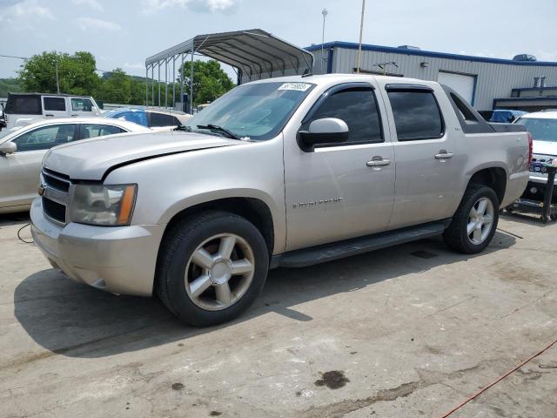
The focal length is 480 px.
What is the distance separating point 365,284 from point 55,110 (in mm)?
16234

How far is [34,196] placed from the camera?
6562 millimetres

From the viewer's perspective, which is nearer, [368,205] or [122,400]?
[122,400]

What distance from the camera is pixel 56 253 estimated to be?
3.22 meters

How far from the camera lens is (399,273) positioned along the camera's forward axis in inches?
191

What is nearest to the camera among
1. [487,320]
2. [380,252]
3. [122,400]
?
[122,400]

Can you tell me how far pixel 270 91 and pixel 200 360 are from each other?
2407 millimetres

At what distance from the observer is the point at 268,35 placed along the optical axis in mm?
15445

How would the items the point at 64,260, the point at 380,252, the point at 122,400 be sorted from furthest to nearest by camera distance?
the point at 380,252
the point at 64,260
the point at 122,400

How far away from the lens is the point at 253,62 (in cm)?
2058

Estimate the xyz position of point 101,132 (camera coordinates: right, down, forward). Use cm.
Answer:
(-264, -114, 715)

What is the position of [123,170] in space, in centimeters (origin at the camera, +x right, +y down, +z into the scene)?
(-99, -25, 304)

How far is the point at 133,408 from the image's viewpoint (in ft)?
8.32

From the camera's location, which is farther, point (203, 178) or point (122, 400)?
point (203, 178)

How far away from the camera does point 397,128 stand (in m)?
4.46

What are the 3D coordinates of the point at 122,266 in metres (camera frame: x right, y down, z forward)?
(-0.99, 0.37, 3.03)

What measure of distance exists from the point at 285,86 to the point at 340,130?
891 mm

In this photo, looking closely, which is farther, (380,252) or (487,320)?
(380,252)

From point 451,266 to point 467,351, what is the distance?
1958 millimetres

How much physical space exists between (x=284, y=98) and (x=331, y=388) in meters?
2.37

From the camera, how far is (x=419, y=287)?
446cm

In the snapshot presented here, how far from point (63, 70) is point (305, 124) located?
86148 mm

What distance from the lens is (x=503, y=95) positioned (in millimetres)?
29062
